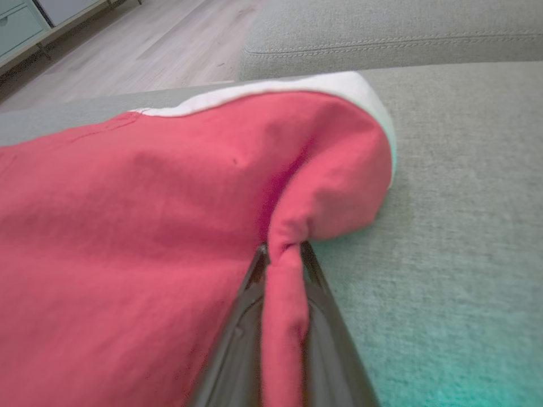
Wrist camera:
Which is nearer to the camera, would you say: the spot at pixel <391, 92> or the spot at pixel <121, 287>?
The spot at pixel <121, 287> is the nearer one.

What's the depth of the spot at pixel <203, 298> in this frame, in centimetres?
I'd say 8.2 centimeters.

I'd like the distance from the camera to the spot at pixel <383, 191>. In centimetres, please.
About 10.3 centimeters.

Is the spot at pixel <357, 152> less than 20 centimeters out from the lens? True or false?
True

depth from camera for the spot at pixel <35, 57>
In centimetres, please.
I'd estimate 201.0 centimeters.

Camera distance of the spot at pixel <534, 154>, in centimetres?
It's about 11.6 centimeters away.

